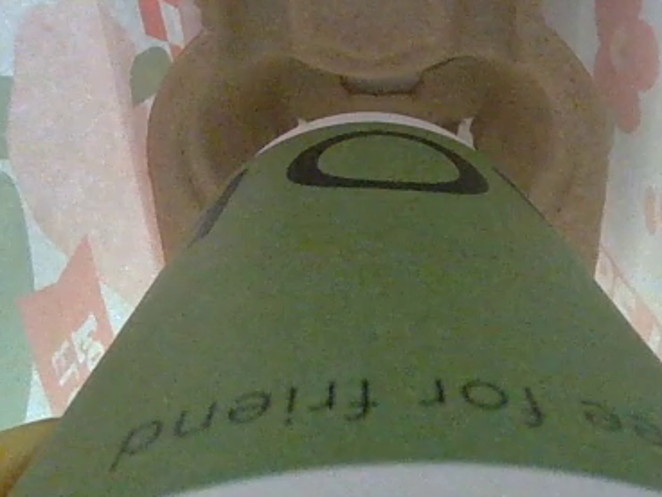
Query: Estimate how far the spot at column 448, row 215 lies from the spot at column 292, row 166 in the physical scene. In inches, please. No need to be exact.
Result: Somewhere around 1 in.
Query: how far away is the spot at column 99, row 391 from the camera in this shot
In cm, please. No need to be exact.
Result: Estimated at 7 cm.
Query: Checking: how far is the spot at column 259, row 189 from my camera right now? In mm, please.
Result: Approximately 96 mm.
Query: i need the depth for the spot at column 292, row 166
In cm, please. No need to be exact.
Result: The depth is 10 cm.
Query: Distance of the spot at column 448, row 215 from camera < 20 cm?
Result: yes
